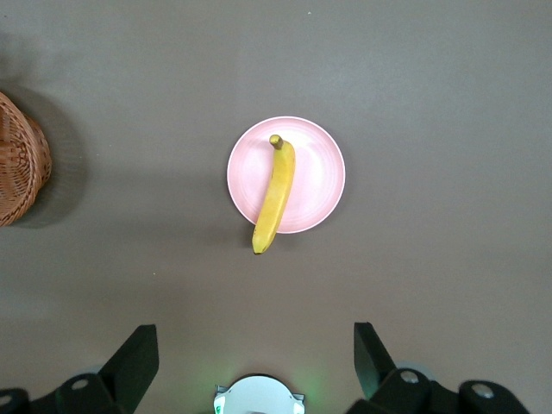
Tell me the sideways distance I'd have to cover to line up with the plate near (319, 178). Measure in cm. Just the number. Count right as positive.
+8.6

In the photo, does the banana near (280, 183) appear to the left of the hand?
Nope

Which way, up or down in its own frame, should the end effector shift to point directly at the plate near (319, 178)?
up

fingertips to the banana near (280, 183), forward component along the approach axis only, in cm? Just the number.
39.1

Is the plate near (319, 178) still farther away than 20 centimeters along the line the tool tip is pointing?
Yep

